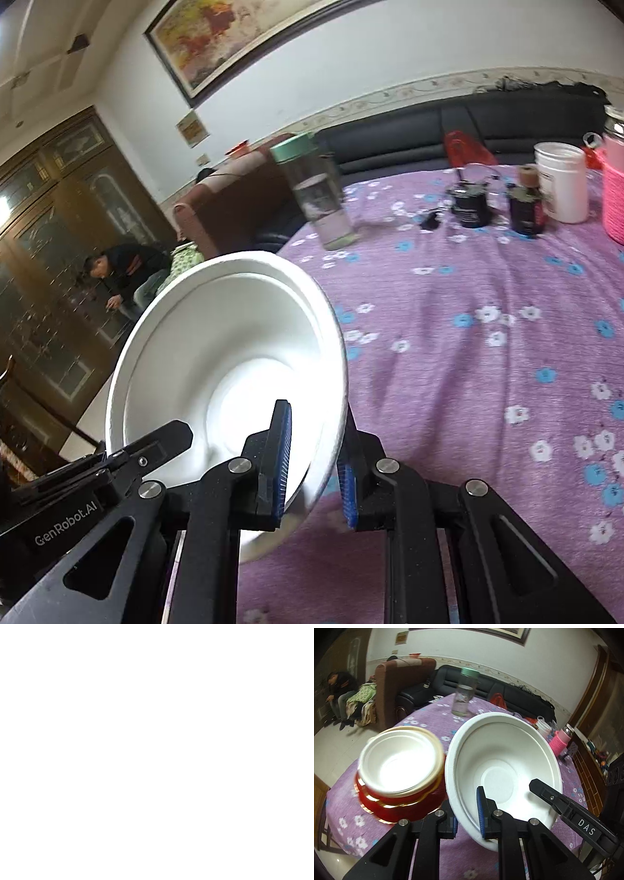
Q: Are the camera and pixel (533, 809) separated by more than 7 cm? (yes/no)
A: yes
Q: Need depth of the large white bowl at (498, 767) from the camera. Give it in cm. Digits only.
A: 15.7
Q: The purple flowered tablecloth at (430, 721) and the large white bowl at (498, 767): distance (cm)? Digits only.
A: 32.9
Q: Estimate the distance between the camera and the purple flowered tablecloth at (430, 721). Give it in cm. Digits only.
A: 39.4
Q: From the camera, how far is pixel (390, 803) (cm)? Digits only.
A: 13.3
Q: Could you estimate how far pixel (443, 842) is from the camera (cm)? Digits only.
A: 16.5
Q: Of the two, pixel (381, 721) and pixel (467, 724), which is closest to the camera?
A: pixel (467, 724)
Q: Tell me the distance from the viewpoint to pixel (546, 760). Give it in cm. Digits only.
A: 14.2
